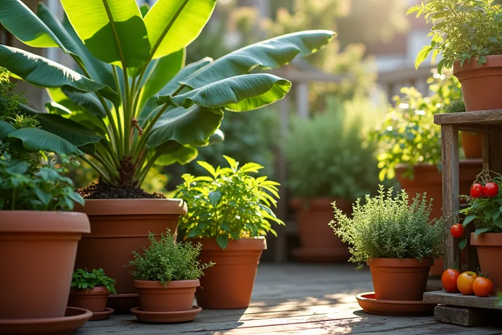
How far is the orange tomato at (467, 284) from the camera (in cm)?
276.2
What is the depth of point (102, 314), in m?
2.97
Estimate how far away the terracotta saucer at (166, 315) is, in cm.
286.1
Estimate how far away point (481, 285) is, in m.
2.69
